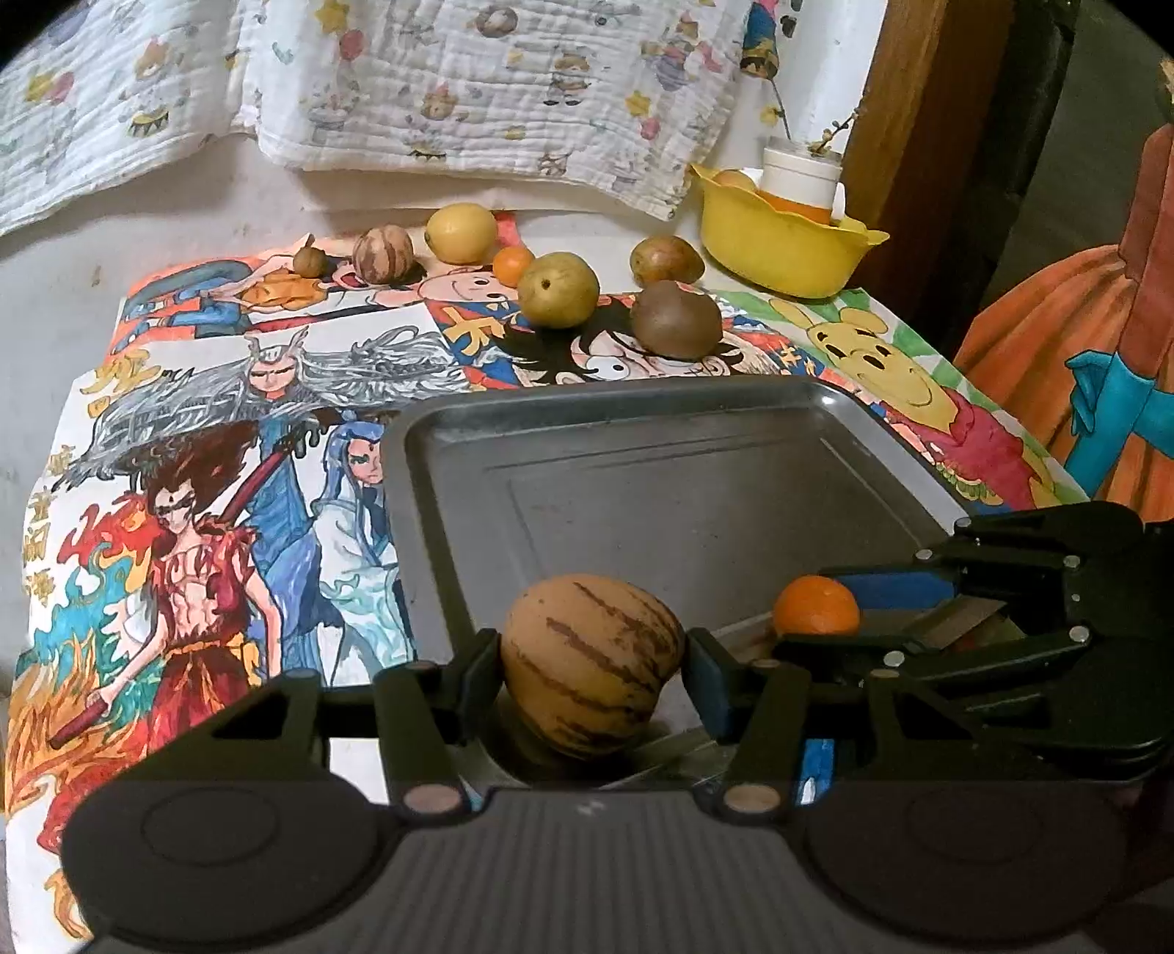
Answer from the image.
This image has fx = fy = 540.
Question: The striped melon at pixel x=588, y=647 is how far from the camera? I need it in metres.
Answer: It's roughly 0.133m from the lens.

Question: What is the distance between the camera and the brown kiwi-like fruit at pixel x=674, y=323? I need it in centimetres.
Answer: About 34.1cm.

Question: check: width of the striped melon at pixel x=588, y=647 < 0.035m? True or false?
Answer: False.

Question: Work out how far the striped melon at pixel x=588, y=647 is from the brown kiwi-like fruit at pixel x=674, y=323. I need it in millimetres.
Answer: The distance is about 266mm.

